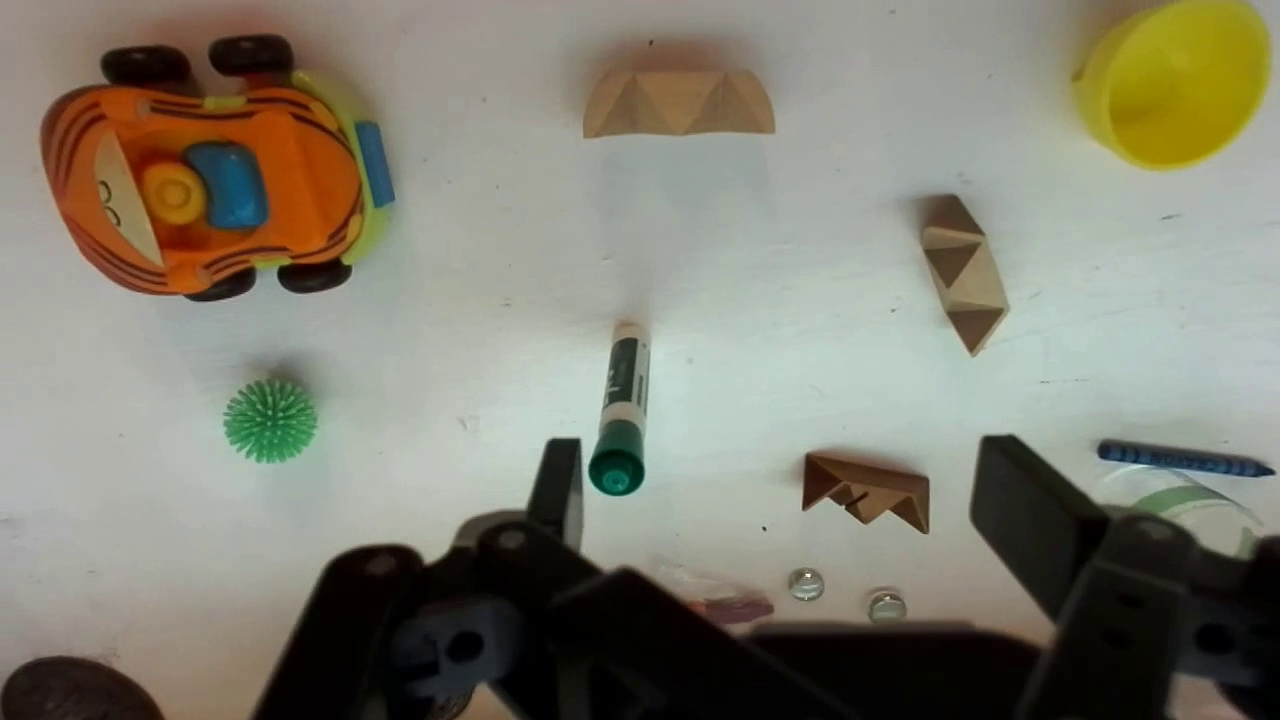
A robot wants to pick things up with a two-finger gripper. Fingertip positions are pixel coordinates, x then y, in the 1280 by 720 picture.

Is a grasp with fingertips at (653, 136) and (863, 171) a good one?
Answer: No

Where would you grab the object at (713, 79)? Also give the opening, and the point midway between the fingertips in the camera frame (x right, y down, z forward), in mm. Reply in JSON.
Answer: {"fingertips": [[678, 159], [679, 41]], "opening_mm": 44, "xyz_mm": [13, -104, 289]}

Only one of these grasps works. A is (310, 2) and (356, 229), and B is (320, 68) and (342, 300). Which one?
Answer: B

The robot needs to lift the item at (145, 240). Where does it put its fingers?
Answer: [[179, 56], [269, 288]]

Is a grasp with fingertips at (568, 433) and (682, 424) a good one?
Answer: Yes

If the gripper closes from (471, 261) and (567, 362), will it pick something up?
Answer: No

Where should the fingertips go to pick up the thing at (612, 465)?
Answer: [[571, 424], [678, 435]]

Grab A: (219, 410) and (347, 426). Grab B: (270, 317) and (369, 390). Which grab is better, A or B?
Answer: A

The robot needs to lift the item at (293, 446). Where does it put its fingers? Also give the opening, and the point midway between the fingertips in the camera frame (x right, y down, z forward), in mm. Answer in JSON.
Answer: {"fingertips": [[235, 365], [333, 450]], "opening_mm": 58, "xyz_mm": [-169, 21, 345]}

